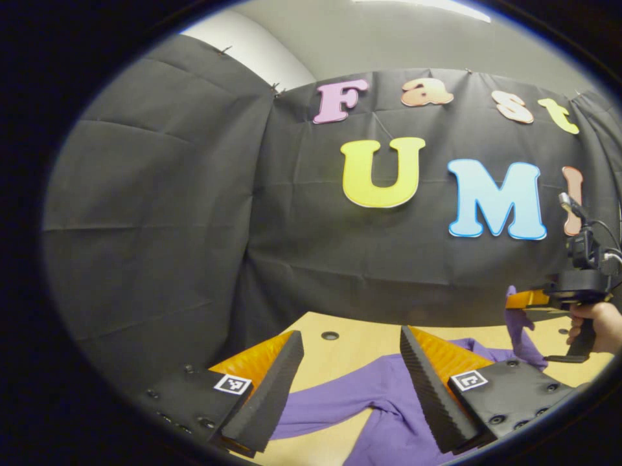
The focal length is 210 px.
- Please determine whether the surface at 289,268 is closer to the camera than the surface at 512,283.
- No.
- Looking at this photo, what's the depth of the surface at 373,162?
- 80.3 cm.
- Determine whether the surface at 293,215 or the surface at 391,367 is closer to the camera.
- The surface at 391,367.
